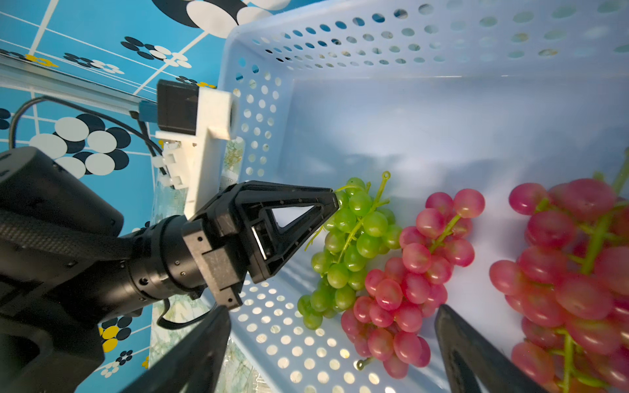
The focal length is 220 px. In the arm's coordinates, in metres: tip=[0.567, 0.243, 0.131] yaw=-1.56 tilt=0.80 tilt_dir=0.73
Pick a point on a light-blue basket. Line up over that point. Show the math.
Light-blue basket: at (457, 94)
Going straight down, the gripper lands at: (382, 282)
Error right in the image ~ 0.048 m
Error up in the image ~ 0.126 m
Image right, in the arm's axes = (cos(yaw), sin(yaw)) = (cos(-1.56), sin(-1.56)) = (0.011, -1.000)
Image up, in the arm's axes = (-sin(yaw), cos(yaw)) = (1.000, 0.011)
Move = error right * image right + error up * image up = 0.048 * (0.011, -1.000) + 0.126 * (1.000, 0.011) = (0.127, -0.047) m
Goal = tip + move = (0.567, 0.243) + (0.127, -0.047) = (0.694, 0.196) m
Distance to move = sqrt(0.127**2 + (-0.047)**2) = 0.135 m
Lined up to begin with (within 0.02 m)? 0.135 >= 0.02, so no
